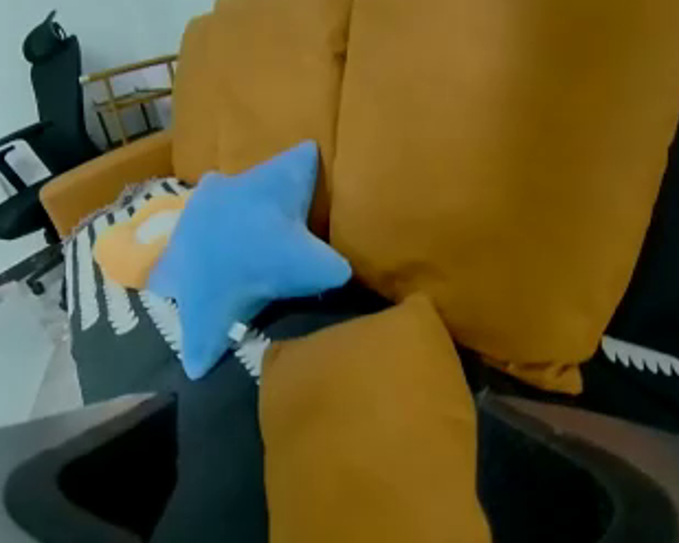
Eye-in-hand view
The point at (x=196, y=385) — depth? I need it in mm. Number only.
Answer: 384
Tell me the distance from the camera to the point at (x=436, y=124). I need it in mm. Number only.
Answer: 295
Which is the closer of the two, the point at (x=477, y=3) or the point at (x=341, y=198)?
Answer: point at (x=477, y=3)
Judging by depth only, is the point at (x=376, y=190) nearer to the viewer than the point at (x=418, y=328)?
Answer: no
